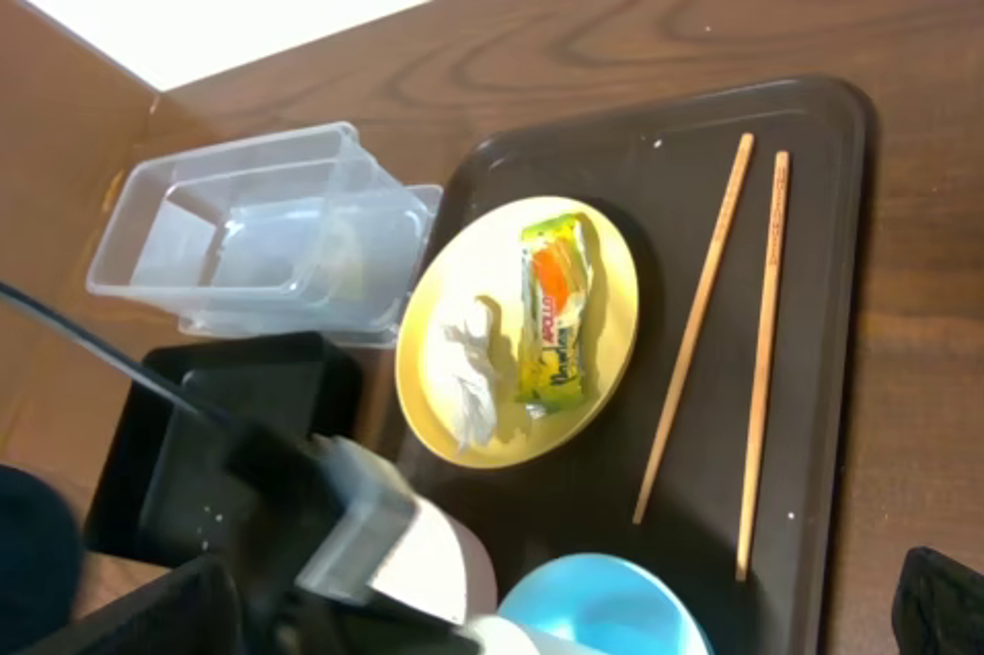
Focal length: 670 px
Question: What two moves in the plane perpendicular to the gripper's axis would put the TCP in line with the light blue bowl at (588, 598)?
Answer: right: 1.6 centimetres, down: 16.7 centimetres

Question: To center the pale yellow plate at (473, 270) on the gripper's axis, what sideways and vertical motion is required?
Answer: left: 5.9 centimetres, down: 6.3 centimetres

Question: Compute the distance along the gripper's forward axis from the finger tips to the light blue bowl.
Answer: 17.8 centimetres

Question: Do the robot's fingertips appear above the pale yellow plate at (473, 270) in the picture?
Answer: no

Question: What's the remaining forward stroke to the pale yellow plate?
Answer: 38.6 centimetres

